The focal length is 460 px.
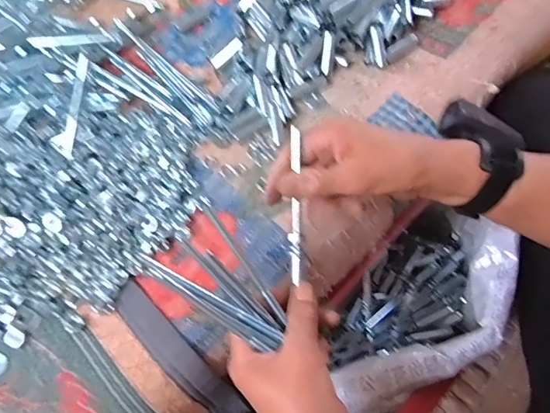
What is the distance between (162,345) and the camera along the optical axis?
384 millimetres

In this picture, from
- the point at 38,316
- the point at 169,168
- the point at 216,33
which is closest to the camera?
the point at 38,316

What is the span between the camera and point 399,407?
1.717ft

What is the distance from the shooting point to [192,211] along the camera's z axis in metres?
0.446

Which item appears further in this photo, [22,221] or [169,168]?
[169,168]

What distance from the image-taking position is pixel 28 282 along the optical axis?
421 mm

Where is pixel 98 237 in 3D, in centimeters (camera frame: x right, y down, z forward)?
(-16.0, 2.8, 43.0)

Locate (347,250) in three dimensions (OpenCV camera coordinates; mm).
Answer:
(70, 42, 439)

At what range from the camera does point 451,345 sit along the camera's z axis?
43.1 cm

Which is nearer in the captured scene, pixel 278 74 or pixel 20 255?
pixel 20 255

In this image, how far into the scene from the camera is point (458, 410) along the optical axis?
519 mm

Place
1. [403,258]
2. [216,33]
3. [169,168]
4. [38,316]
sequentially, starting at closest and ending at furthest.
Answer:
[38,316] < [169,168] < [216,33] < [403,258]

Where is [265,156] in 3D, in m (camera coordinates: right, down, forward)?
(-0.009, -0.051, 0.469)

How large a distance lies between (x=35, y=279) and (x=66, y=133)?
143 mm

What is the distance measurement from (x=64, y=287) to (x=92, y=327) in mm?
47

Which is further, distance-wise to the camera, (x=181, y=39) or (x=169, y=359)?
(x=181, y=39)

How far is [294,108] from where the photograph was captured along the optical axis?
49.5 cm

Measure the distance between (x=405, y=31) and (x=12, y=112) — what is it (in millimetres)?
418

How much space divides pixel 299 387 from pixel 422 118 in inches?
11.37

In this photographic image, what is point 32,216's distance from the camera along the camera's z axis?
427mm

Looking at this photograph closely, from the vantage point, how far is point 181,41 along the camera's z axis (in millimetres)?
554

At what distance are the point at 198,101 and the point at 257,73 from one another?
0.070m

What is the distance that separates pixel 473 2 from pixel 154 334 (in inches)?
19.33
